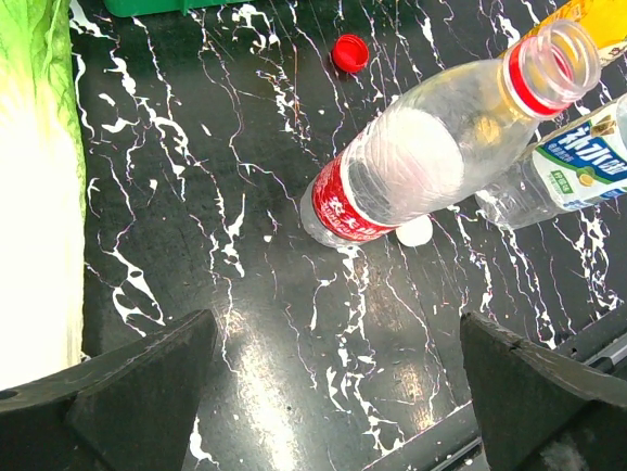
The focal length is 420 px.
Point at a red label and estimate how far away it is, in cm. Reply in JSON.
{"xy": [336, 214], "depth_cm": 28.0}
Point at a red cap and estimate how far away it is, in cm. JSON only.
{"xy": [349, 53], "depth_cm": 38.5}
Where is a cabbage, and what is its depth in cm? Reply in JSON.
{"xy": [38, 163], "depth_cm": 21.3}
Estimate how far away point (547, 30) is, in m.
0.153
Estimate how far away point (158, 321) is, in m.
0.288
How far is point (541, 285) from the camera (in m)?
0.445
